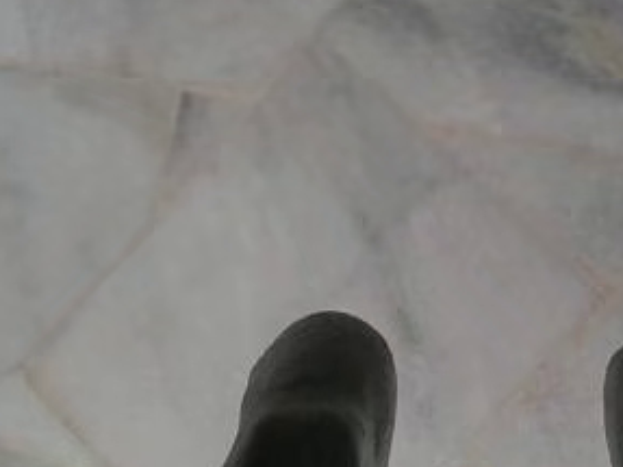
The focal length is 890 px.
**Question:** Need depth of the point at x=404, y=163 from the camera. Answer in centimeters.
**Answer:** Close to 68.6 cm.

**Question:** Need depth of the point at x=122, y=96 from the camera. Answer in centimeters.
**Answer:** Close to 77.8 cm.

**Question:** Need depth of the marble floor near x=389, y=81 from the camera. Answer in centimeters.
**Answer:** Close to 69.8 cm.

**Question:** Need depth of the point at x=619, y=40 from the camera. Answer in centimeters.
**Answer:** Close to 64.2 cm.

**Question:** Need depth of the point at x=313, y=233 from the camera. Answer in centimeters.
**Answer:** Close to 70.5 cm.

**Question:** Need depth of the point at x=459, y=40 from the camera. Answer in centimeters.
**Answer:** Close to 68.3 cm.

